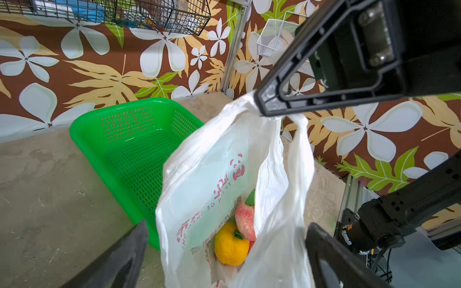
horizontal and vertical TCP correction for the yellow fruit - 0.3 cm to the right; 21.0 cm down.
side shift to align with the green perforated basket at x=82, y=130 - 31.9 cm to the left.
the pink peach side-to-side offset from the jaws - 3.0 cm to the right.
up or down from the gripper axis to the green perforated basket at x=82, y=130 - Down.
